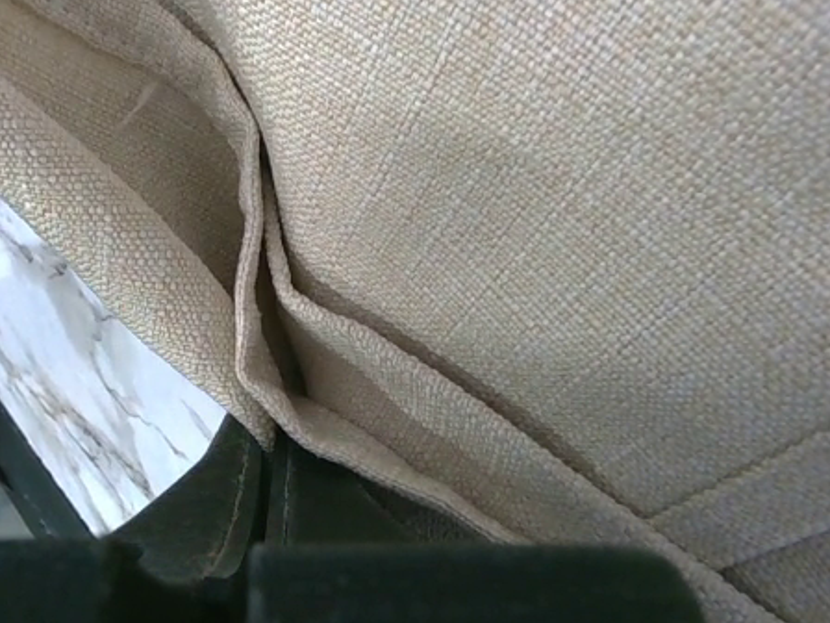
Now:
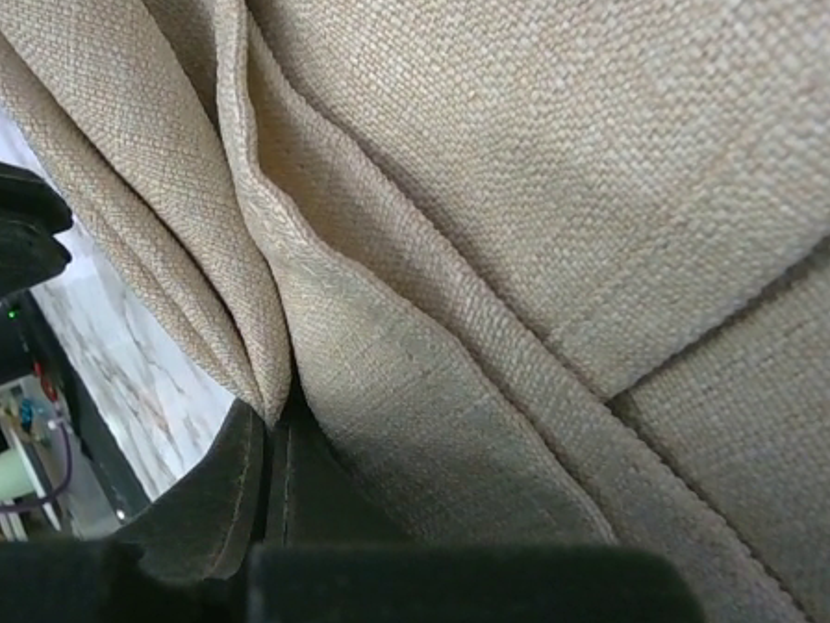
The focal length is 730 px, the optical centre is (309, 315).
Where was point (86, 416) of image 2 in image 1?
[5, 441]
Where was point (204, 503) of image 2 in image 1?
on the gripper
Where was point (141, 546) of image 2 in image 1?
on the gripper
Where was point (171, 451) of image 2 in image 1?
hidden
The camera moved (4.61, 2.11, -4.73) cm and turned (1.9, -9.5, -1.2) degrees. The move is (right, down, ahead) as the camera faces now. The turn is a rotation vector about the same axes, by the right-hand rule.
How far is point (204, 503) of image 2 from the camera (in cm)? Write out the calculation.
Match in image 1: it moves with the camera, so can't triangulate
Estimated depth: about 9.0 cm
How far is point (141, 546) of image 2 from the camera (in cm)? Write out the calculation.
Match in image 1: it moves with the camera, so can't triangulate
Estimated depth: about 7.5 cm
